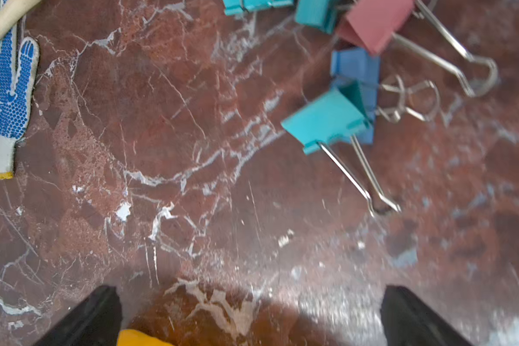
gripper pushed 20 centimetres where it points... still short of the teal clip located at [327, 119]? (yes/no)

no

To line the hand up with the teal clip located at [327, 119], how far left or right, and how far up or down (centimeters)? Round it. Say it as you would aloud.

four centimetres right, two centimetres up

